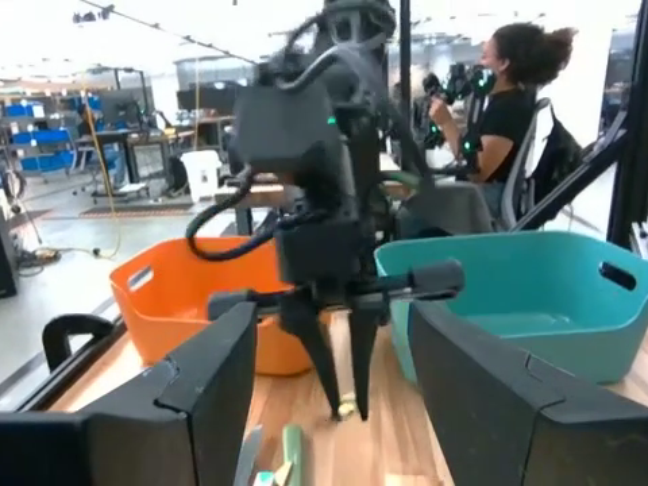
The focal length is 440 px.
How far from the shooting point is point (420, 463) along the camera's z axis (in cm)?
38.5

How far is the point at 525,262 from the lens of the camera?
0.606m

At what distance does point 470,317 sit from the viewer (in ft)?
2.040

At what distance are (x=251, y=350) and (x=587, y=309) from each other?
59.2 centimetres

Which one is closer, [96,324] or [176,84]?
[96,324]

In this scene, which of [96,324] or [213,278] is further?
[213,278]

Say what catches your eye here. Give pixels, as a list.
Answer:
- person (509, 114)

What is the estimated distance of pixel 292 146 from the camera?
26.7 cm

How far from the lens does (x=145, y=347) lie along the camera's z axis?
20.97 inches

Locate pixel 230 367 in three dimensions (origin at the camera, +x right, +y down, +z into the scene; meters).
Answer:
(-0.017, 0.022, 0.075)

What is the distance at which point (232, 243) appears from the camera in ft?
2.099

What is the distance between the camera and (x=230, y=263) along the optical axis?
657mm

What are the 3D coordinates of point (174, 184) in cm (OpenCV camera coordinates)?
(-193.9, -76.0, 555.6)

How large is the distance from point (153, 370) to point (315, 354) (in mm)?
256

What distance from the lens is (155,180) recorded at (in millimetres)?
5676

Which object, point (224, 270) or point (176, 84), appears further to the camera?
point (176, 84)

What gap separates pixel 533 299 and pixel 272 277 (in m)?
0.369

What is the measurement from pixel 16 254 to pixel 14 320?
1.117 meters
